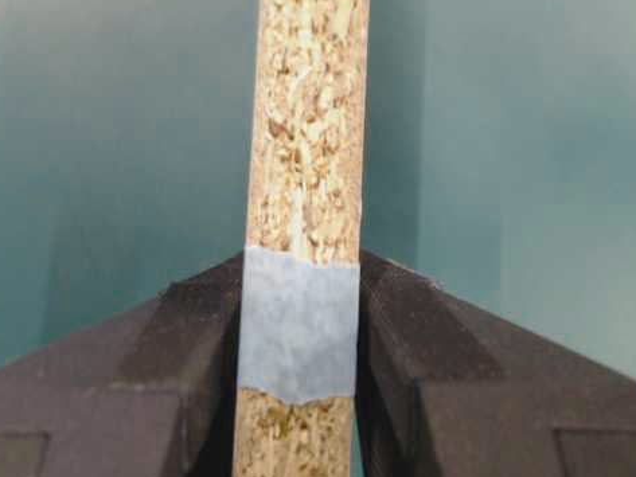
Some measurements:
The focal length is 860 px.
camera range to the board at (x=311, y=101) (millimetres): 111
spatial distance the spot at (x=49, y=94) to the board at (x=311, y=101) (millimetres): 47
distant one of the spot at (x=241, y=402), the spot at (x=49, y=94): spot at (x=49, y=94)
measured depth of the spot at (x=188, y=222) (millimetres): 132
